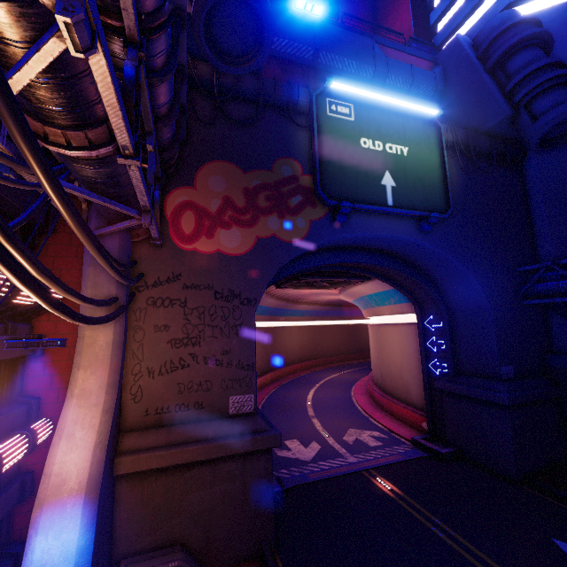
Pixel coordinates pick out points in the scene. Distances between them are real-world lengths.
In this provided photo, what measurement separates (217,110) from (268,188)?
3.68 metres

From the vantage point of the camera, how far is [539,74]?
48.0ft

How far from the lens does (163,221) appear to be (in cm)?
1065

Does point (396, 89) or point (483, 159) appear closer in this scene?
point (483, 159)

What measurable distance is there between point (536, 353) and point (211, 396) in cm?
1804

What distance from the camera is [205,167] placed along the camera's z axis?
37.7 feet

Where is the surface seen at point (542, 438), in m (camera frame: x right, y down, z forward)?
(13.48, 8.04, 14.75)

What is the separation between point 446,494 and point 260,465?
9.44 metres

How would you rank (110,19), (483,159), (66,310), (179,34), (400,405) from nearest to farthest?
1. (66,310)
2. (110,19)
3. (179,34)
4. (483,159)
5. (400,405)

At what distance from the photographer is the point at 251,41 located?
31.3ft

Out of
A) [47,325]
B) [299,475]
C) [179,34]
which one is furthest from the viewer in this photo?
[299,475]

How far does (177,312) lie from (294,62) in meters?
15.6

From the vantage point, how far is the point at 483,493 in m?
13.1

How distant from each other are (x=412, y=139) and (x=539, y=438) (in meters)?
16.8

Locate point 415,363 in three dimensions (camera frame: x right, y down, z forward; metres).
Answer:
(9.99, 6.05, 21.39)

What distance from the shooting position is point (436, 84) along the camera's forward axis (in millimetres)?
18969

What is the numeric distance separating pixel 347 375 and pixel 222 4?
43.3 metres

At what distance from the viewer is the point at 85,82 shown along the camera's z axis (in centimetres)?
383

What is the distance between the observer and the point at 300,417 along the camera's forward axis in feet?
80.4

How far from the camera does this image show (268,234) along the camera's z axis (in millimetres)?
11945

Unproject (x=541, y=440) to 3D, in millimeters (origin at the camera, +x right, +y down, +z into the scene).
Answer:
(13394, 8156, 14703)

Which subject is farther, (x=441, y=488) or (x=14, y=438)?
(x=441, y=488)
